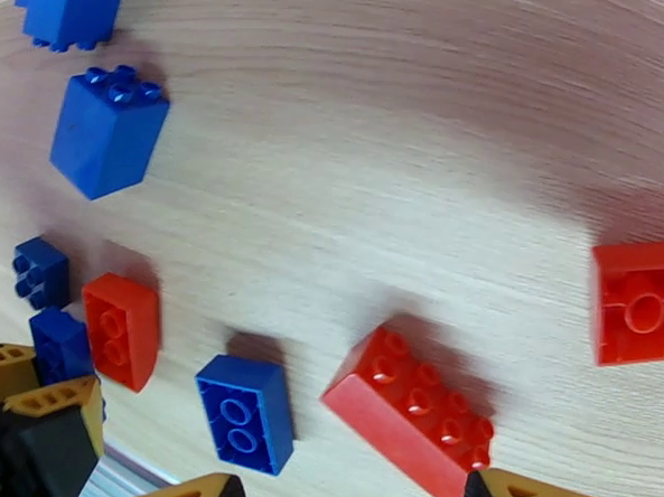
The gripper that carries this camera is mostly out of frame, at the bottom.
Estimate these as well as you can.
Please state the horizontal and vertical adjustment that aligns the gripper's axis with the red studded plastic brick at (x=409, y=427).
1.7cm to the right and 2.8cm down
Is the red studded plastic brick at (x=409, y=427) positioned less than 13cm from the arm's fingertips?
yes
